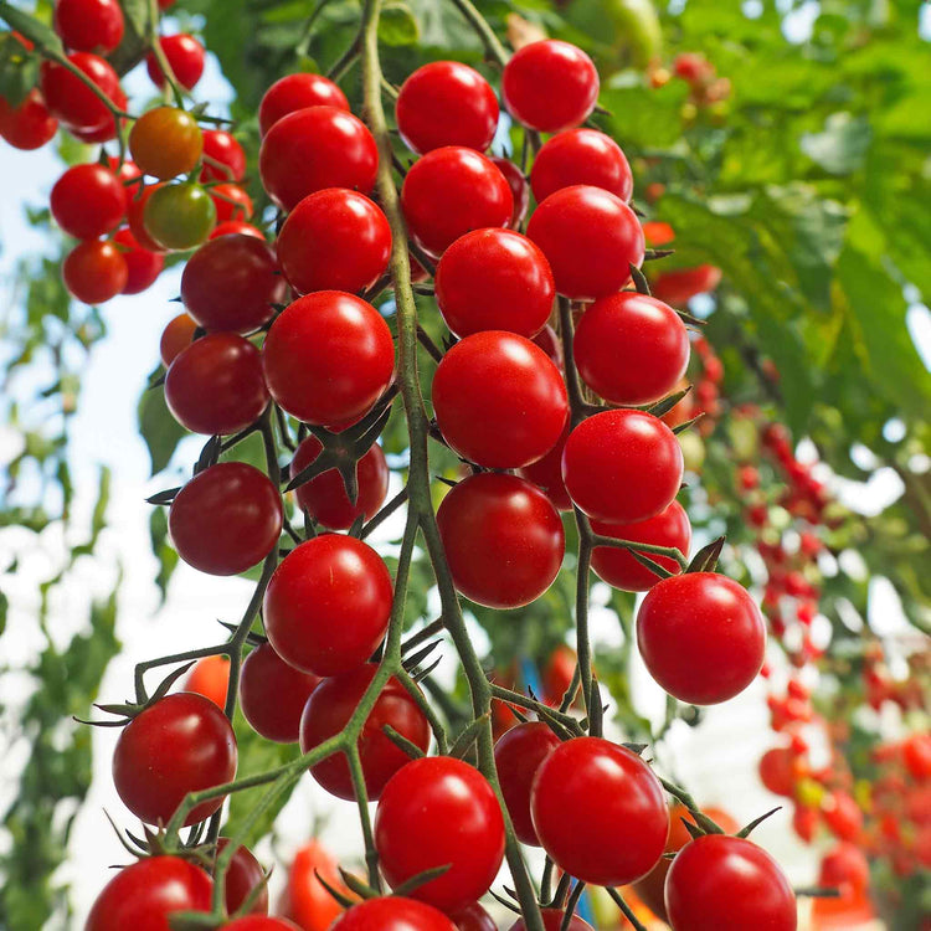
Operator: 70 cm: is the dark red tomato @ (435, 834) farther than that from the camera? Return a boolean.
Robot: False
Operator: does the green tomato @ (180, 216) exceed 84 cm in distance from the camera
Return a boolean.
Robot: False
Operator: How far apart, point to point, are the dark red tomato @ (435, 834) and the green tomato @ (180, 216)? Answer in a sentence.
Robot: It comes to 24.0 cm.
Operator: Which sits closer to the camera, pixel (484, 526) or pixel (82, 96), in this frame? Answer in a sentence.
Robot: It looks like pixel (484, 526) is nearer.
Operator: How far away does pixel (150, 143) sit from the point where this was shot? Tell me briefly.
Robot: Somewhere near 46.2 cm.
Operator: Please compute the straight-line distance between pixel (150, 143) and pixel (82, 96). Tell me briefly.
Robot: Around 8.0 cm.
